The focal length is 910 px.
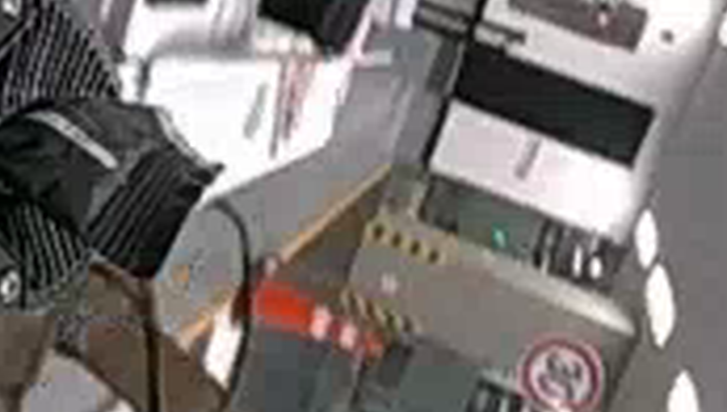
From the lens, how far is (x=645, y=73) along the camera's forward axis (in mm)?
8722

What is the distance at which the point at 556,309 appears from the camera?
25.291ft

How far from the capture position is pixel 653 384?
651.6 cm

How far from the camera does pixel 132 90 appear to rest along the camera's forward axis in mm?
1120

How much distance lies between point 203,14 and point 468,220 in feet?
26.63

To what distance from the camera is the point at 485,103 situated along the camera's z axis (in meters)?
9.04

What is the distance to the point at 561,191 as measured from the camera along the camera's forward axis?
9038 mm

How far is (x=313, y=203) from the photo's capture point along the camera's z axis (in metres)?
6.15

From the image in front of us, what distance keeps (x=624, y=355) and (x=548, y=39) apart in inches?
123.60

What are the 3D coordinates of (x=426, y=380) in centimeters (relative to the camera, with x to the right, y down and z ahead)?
(68.3, 184.6, 983.1)

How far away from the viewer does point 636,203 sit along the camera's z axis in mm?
8922

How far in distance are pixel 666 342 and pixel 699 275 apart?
0.58 m

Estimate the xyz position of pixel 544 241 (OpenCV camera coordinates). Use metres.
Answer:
(1.828, 0.351, 9.153)

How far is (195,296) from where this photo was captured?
14.252 feet

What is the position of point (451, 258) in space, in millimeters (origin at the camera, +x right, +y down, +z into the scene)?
(758, 438, 7783)
